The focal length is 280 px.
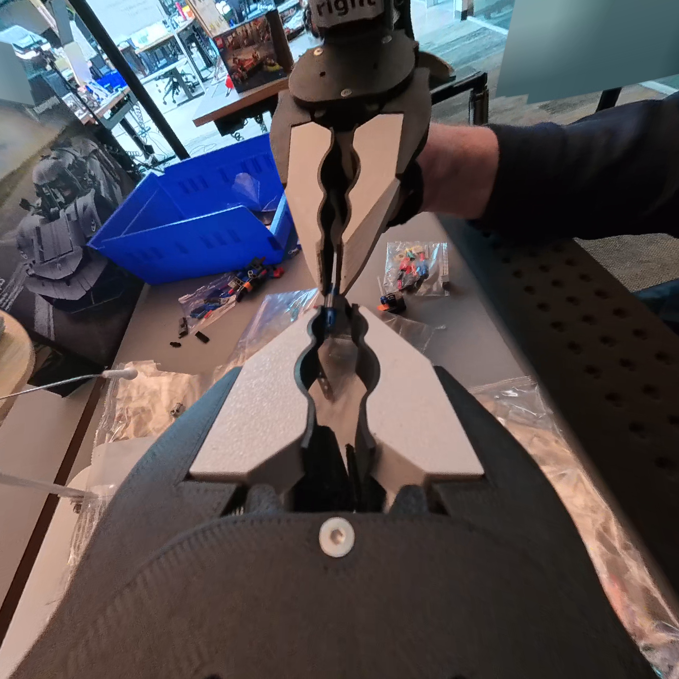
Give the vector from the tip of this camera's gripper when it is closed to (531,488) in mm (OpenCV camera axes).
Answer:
(40, 47, -91)

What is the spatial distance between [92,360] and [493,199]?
1.748 ft

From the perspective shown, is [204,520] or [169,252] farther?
[169,252]

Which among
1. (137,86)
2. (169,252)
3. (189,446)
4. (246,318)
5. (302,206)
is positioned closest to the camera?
(189,446)

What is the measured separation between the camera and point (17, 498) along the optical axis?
331 millimetres

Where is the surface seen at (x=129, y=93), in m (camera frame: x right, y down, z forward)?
(-2.057, -2.414, 2.796)

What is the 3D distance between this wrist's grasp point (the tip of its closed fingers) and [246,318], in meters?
0.267

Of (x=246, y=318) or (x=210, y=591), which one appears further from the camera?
(x=246, y=318)

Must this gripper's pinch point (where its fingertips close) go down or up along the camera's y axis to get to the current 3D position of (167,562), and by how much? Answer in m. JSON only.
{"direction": "down", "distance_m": 0.052}

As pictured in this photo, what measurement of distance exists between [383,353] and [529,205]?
264mm

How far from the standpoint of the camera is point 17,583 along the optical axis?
0.898ft

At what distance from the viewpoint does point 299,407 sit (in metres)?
0.079

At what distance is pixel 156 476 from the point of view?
0.204ft

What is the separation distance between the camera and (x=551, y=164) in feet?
0.794

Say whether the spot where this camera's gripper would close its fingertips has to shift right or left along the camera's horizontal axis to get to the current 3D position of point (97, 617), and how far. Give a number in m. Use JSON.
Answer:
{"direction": "left", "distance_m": 0.035}

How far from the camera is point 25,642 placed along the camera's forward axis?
0.239 m

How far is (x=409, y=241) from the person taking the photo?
0.375 meters

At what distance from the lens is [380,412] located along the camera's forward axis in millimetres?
78

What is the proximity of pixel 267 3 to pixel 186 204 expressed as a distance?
590.8cm

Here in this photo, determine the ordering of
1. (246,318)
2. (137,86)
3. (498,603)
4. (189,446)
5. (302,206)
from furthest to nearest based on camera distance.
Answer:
(137,86) → (246,318) → (302,206) → (189,446) → (498,603)

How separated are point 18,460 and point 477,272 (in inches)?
23.87

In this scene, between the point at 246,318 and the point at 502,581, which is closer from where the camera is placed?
the point at 502,581

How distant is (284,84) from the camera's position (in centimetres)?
124.1

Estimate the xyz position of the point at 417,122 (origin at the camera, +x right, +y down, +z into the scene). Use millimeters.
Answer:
(40, -111, 146)

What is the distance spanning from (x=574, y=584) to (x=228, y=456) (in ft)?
0.225

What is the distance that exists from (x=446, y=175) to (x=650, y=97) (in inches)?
89.89

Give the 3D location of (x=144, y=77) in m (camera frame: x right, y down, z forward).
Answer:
(-2.882, -3.857, 4.202)
